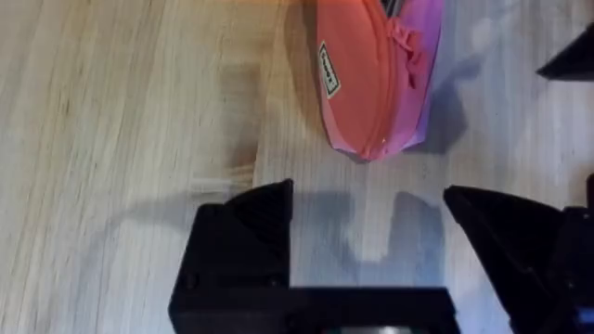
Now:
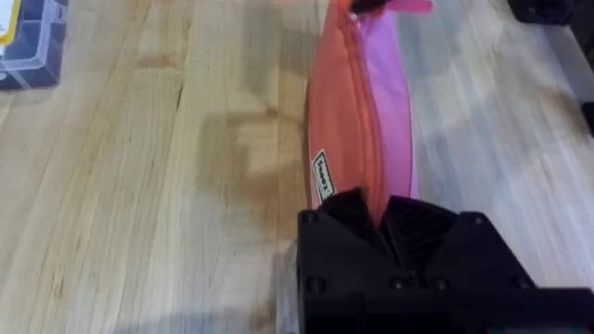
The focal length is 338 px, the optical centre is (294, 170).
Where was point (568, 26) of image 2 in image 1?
out of view
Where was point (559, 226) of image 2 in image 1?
[538, 123]
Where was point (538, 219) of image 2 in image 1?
[521, 114]
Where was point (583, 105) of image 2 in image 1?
out of view
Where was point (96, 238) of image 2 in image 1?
[95, 72]
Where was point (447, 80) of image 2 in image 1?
out of view
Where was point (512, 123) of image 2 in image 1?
[528, 15]
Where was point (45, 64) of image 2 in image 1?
out of view
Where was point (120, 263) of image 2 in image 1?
[117, 97]
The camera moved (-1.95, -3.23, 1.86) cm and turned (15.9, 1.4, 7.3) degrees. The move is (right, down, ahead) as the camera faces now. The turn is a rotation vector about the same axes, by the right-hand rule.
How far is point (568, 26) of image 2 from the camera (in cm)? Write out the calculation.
In image 1: out of view, so can't triangulate
Depth by eye ≈ 40.6 cm
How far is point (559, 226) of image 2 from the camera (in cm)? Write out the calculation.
In image 1: (538, 123)
Lens distortion: small
With the camera's turn undone = (538, 123) rotated by (-15.9, -1.4, -7.3) degrees = (521, 188)
Disparity in x = 521 - 559 = -38 px
Pixels from centre = 521 - 294 = 227 px
Depth = (focal length · move right - pixels from centre · move ahead) / disparity = (338 · (-1.95) - 227 · 1.86) / (-38) = (-659.1 - 422.22) / (-38) = -1081.32 / (-38) = 28.5 cm
